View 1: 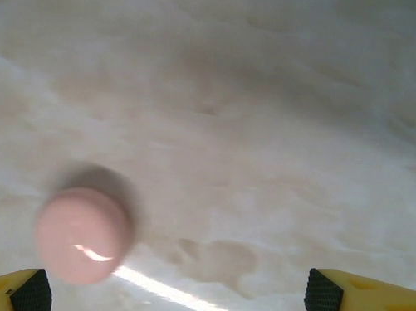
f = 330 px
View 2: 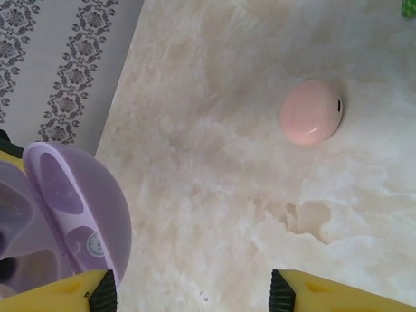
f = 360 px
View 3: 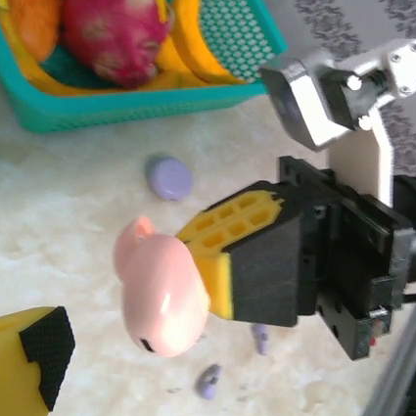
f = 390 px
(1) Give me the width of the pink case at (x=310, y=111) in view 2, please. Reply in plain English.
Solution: I'd say 4.7 centimeters.
